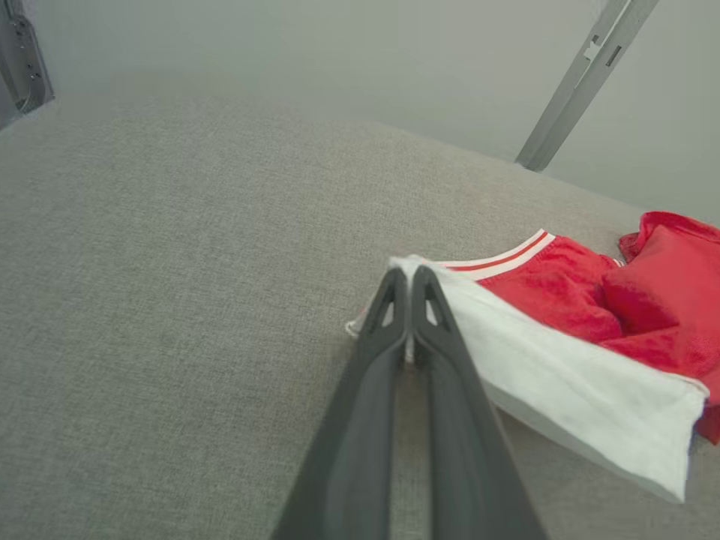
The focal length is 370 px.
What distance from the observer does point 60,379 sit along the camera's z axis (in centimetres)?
18.4

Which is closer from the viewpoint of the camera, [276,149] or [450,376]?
[450,376]

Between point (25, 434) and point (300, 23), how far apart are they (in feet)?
2.216

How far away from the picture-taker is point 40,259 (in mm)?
222

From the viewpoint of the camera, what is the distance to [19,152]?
11.08 inches

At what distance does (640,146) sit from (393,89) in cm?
52.4

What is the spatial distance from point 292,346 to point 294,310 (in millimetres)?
24

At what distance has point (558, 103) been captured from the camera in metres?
0.653

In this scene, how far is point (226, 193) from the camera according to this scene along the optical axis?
0.282 metres

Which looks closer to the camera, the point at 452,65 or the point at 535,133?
the point at 452,65

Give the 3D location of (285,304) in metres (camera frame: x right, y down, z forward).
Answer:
(-0.045, 0.021, 0.231)

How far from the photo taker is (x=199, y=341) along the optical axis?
207 millimetres

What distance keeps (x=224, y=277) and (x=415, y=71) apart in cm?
58.6

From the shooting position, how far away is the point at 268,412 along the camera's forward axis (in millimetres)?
193

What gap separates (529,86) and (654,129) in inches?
11.01

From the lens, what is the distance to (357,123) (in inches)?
16.44

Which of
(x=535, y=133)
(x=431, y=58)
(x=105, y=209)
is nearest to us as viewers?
(x=105, y=209)

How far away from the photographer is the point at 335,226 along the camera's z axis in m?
0.283

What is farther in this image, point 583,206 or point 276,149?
point 583,206

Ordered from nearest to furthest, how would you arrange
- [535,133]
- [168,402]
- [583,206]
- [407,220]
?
[168,402]
[407,220]
[583,206]
[535,133]

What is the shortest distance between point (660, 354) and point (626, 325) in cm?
3.3

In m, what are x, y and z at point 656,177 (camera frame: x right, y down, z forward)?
(0.653, -0.204, 0.728)

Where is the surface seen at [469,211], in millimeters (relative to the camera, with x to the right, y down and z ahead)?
(104, -55, 336)
